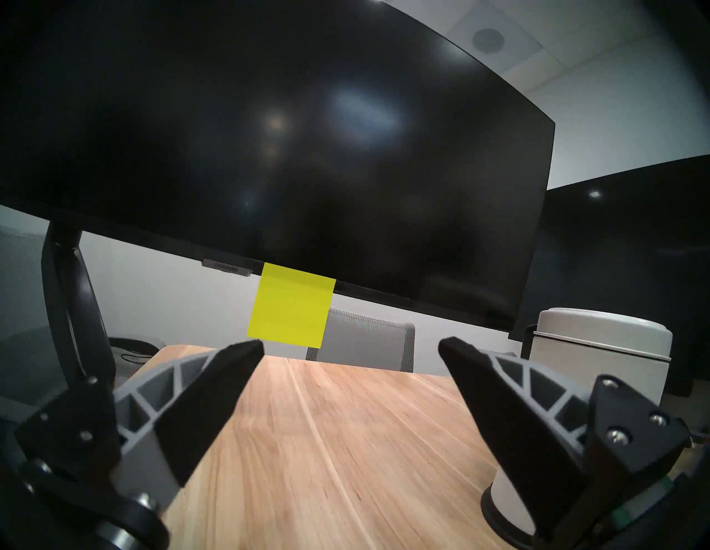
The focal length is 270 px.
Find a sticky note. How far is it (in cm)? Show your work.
Pixel: (289, 314)
Opposite edges: (255, 299), (327, 315)
Size in the image = √((327 - 255)² + (315 - 299)²) = 74 px
True size ≈ 7.6 cm
Distance = focal length × true size / size in the image = 270 × 7.6 / 74 = 27.7 cm
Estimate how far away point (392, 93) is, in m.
0.288
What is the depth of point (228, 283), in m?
2.441
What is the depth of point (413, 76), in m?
0.294
